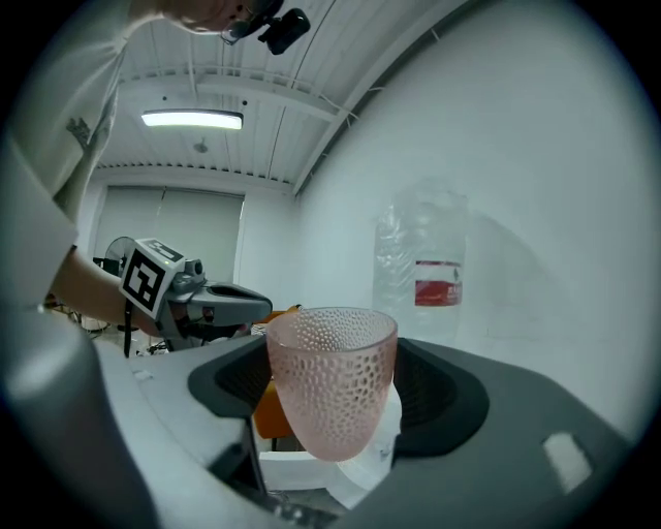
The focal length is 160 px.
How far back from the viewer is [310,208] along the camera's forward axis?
2.32 metres

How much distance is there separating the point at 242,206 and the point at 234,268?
1269 millimetres

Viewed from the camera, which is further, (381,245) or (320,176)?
(320,176)

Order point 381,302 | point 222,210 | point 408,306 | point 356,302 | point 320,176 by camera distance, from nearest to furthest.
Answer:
point 408,306 < point 381,302 < point 356,302 < point 320,176 < point 222,210

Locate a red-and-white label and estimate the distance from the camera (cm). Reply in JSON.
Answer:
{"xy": [439, 282], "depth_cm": 30.8}

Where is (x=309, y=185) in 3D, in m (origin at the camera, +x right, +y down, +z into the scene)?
(-0.438, -1.306, 2.559)

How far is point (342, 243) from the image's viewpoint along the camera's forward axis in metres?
1.35

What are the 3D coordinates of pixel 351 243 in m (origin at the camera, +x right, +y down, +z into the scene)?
(0.136, -0.134, 1.219)

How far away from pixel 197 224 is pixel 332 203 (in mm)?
2713

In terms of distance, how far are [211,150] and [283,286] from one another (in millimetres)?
2645

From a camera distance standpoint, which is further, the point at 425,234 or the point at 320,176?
the point at 320,176

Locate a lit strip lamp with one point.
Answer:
[190, 120]

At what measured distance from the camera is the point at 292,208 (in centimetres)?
301.5

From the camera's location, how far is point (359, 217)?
1155mm

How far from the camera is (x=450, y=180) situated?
55.0 cm

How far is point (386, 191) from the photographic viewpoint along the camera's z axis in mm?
918

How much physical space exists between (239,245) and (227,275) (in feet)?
2.05

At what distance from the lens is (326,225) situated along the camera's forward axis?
1688 mm

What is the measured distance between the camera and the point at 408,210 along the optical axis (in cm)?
36.6
